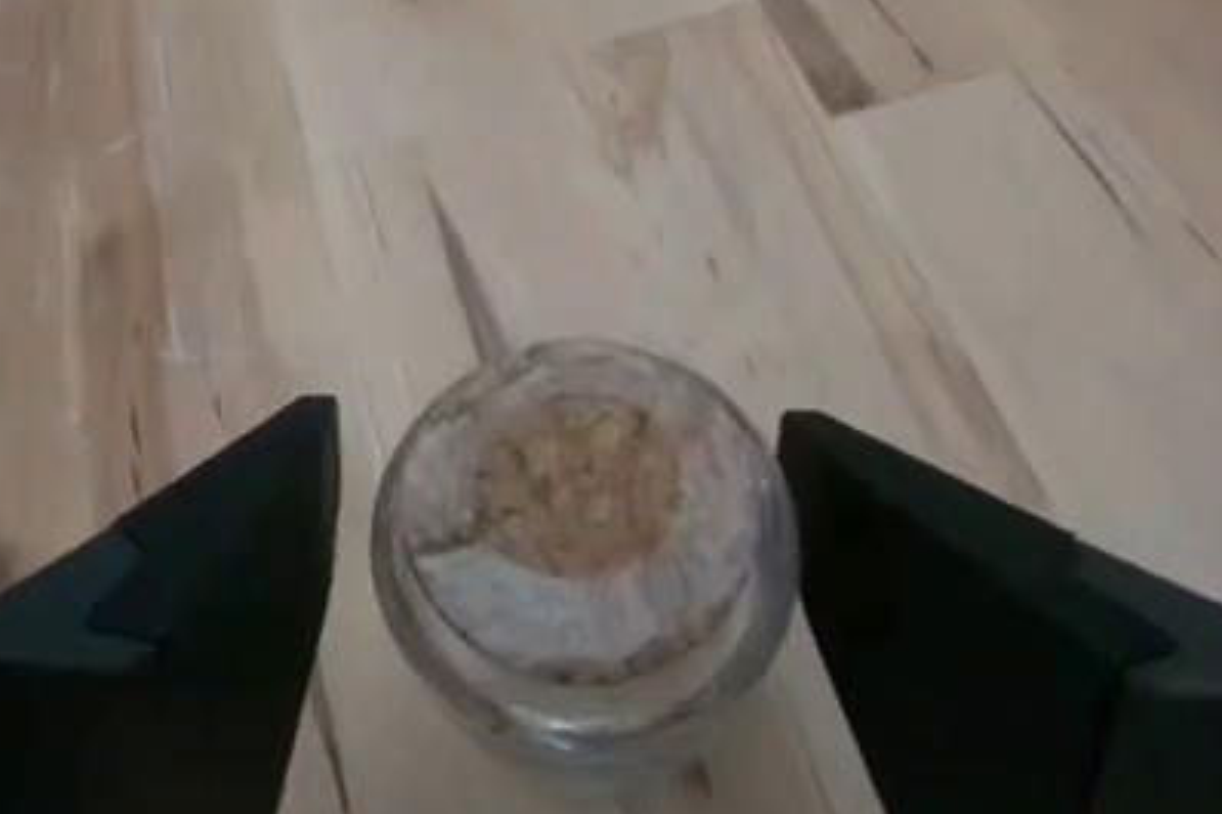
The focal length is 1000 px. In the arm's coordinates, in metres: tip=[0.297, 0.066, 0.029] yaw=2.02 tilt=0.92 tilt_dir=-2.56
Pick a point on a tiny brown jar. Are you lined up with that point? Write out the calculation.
Tiny brown jar: pixel (575, 523)
Spot straight below the gripper: (568, 448)
Gap right in the image: about 0.002 m
Gap up in the image: about -0.013 m
Image right, in the arm's axes = (cos(yaw), sin(yaw)) = (cos(2.02), sin(2.02)) = (-0.434, 0.901)
Image up, in the arm's axes = (-sin(yaw), cos(yaw)) = (-0.901, -0.434)
Move = gap right * image right + gap up * image up = 0.002 * (-0.434, 0.901) + (-0.013) * (-0.901, -0.434) = (0.011, 0.007) m
New position = tip + move = (0.297, 0.066) + (0.011, 0.007) = (0.308, 0.073) m
Length of the move = sqrt(0.011^2 + 0.007^2) = 0.013 m
Lined up (within 0.02 m)? 0.013 < 0.02, so yes
